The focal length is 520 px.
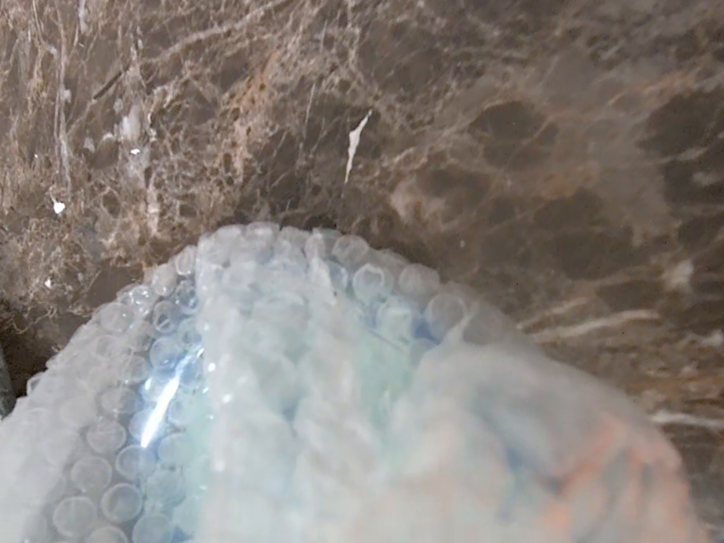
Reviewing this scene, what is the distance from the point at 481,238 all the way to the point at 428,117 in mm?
32

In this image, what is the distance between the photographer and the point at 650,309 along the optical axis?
0.388 ft

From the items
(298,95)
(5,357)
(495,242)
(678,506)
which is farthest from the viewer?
(5,357)

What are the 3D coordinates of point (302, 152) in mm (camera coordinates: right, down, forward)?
(-18, -32, 155)

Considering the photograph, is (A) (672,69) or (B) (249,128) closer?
(A) (672,69)

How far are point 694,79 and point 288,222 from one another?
101mm

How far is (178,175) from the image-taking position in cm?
17.6

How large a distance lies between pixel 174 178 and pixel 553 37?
0.121 meters

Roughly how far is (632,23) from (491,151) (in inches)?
1.41

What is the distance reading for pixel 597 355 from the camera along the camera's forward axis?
0.122 m

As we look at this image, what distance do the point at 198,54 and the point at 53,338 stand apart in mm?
128

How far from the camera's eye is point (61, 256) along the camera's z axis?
8.12 inches

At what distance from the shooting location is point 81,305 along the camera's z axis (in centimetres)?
20.1

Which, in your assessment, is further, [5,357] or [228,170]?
[5,357]

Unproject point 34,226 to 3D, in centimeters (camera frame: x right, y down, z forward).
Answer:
(-14.3, -1.8, 21.3)

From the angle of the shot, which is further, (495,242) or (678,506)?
(495,242)

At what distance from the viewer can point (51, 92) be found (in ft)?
0.671

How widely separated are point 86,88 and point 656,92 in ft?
0.613

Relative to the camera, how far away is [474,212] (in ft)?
0.439

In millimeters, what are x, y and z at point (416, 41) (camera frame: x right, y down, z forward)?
(13, -54, 139)

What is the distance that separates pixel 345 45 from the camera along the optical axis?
0.148m

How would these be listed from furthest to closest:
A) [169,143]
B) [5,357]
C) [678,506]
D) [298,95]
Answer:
[5,357] → [169,143] → [298,95] → [678,506]

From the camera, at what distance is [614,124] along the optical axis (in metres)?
0.121
